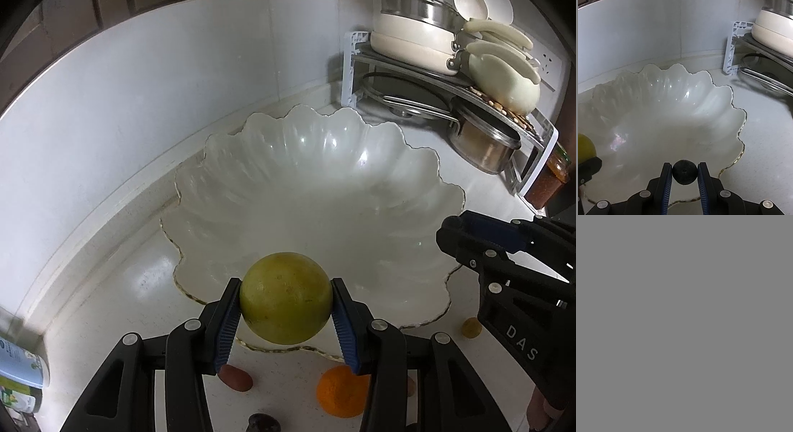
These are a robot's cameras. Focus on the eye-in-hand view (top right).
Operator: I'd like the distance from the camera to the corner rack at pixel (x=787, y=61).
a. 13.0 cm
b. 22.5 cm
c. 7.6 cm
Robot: b
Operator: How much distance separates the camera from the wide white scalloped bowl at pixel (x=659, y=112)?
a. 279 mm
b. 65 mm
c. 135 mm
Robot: a
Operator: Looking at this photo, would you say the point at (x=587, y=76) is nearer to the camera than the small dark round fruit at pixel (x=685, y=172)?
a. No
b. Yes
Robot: a
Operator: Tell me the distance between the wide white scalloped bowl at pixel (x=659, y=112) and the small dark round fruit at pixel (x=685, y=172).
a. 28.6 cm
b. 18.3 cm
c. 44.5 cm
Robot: b
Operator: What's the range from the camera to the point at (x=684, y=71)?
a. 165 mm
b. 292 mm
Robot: b
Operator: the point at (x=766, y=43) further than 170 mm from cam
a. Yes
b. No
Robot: a
